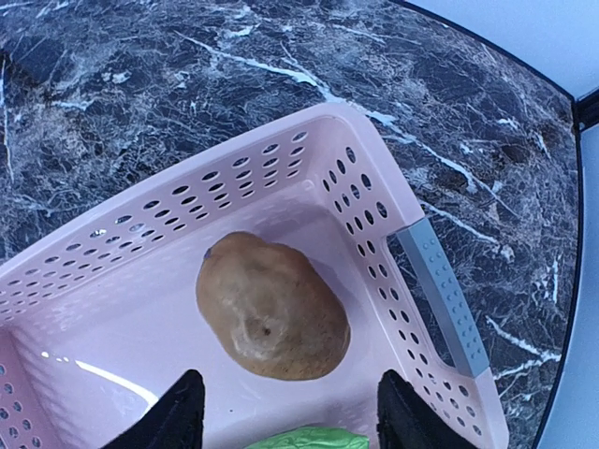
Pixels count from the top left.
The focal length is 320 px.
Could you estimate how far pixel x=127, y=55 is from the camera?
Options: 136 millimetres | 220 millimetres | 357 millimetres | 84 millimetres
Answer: 220 millimetres
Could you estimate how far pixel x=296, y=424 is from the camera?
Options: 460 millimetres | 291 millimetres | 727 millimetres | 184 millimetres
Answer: 184 millimetres
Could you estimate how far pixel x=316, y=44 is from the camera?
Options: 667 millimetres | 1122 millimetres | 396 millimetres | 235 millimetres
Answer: 235 millimetres
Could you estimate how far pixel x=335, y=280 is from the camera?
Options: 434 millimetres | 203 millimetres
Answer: 203 millimetres
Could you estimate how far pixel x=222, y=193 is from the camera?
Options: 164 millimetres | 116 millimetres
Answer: 164 millimetres
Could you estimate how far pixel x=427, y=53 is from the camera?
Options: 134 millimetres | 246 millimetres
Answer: 246 millimetres
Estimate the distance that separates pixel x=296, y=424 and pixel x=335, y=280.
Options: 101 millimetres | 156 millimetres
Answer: 101 millimetres
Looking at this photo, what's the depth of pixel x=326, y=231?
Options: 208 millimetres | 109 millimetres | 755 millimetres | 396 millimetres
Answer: 208 millimetres
